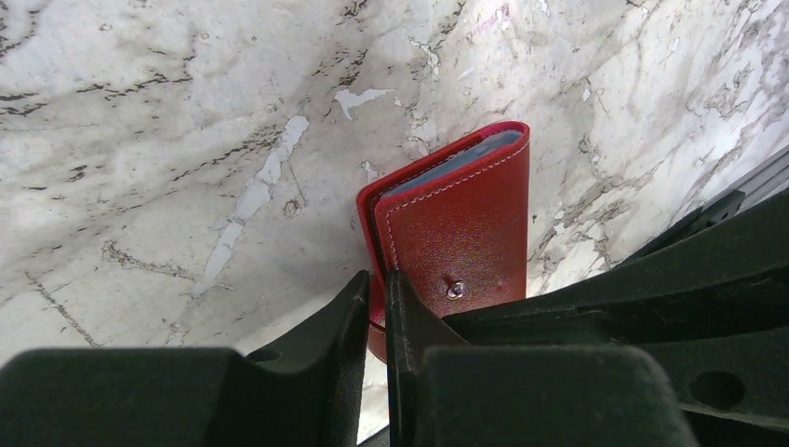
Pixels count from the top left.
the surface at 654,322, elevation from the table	88 millimetres
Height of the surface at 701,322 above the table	96 millimetres
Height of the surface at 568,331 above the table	71 millimetres
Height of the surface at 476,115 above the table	0 millimetres
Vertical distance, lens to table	113 millimetres
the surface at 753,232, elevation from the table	95 millimetres
